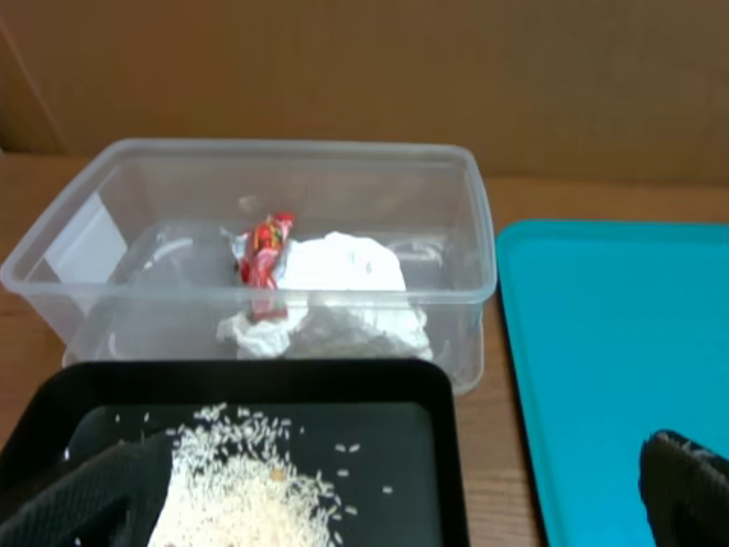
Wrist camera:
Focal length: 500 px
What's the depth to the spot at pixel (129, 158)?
448 millimeters
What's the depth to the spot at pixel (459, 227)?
434 millimeters
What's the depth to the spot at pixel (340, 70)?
538 millimeters
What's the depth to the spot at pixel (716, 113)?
508 millimeters
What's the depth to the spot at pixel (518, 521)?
296 millimeters
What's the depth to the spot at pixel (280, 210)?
493 millimeters
